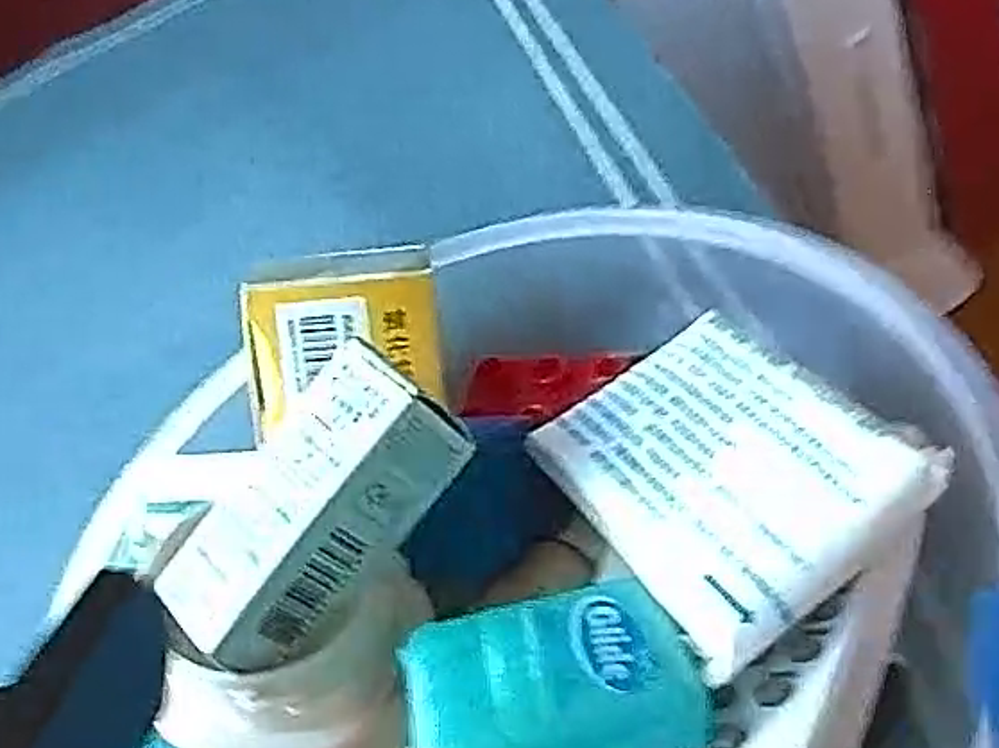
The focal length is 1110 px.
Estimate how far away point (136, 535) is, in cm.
24.0
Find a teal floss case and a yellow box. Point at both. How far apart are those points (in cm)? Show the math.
Teal floss case: at (575, 684), depth ≈ 16.2 cm
Yellow box: at (307, 305), depth ≈ 22.9 cm
Gap across the image ≈ 8.0 cm
Depth gap = 22.9 - 16.2 = 6.7 cm
Total distance = sqrt(gap across the image^2 + depth gap^2) = sqrt(8.0^2 + 6.7^2) = 10.4 cm
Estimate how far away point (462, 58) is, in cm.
46.4
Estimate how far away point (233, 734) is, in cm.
18.2
